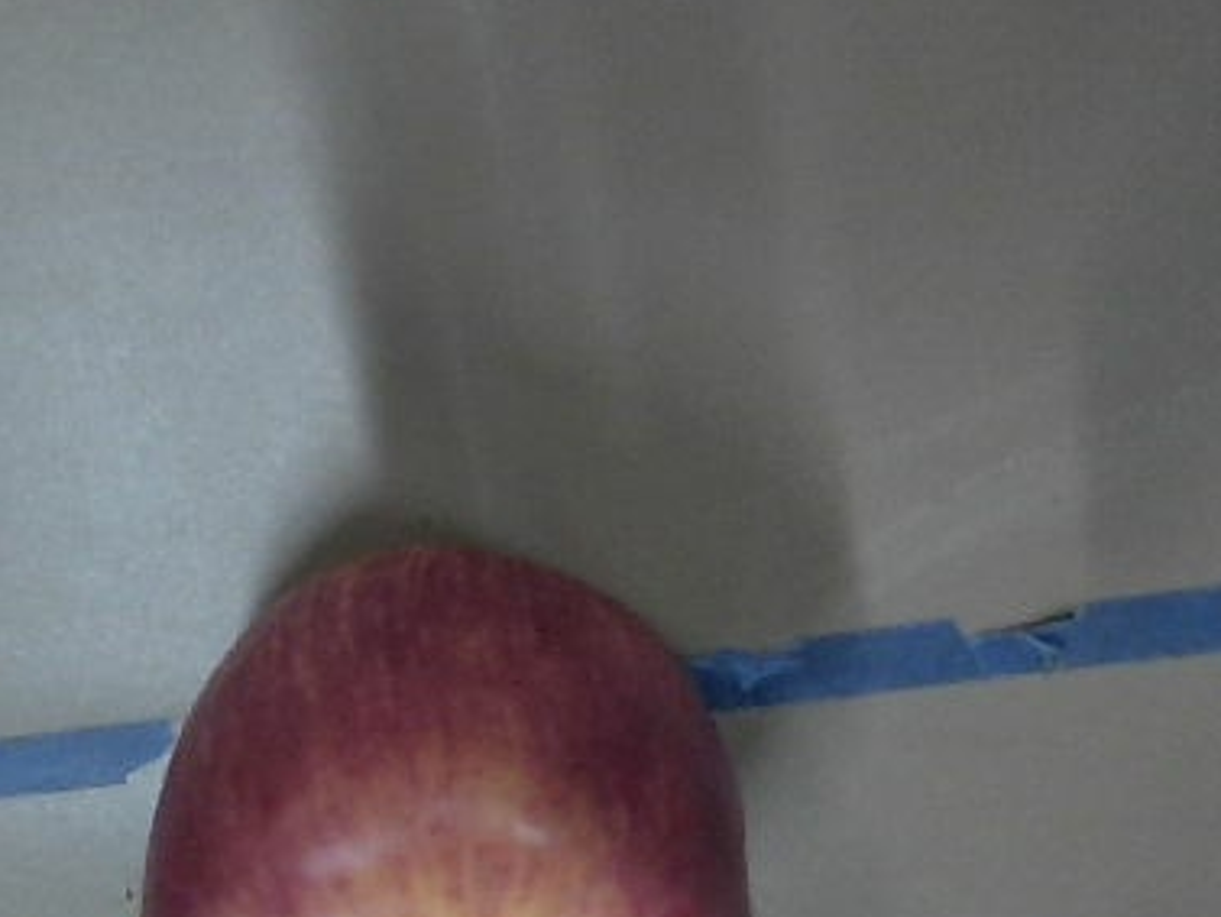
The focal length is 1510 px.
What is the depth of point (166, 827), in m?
0.17
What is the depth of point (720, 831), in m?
0.16
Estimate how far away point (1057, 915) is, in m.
0.21
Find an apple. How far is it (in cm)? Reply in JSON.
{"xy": [445, 908], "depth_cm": 14.8}
